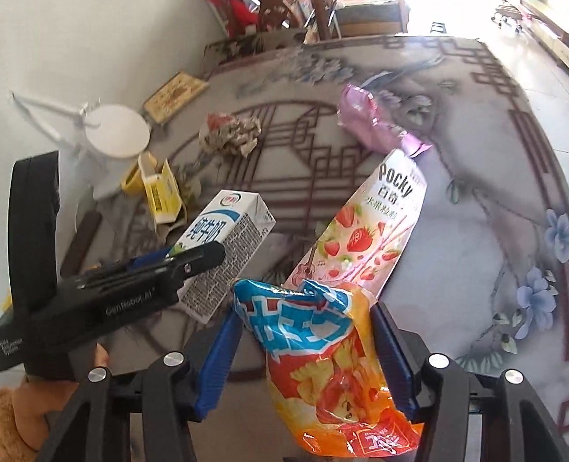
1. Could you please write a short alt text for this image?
A black gripper holds a colorful snack packet above a patterned tabletop scattered with other packages.
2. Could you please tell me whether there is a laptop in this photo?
No, there is no laptop in view.
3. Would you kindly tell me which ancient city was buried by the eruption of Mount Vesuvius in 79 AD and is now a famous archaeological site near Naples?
The city was Pompeii.
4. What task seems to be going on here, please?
A gripper seems to be picking up or moving a colorful packet over a cluttered table.
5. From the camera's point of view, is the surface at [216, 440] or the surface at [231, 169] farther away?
surface at [231, 169]
